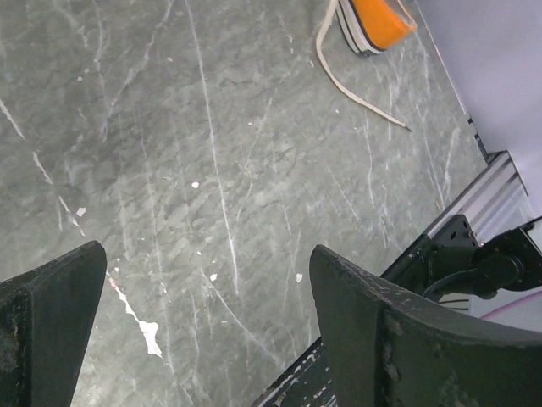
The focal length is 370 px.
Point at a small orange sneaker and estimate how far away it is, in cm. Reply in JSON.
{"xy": [378, 23], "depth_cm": 44.6}
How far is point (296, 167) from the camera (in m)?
0.431
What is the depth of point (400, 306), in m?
0.084
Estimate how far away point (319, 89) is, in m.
0.460
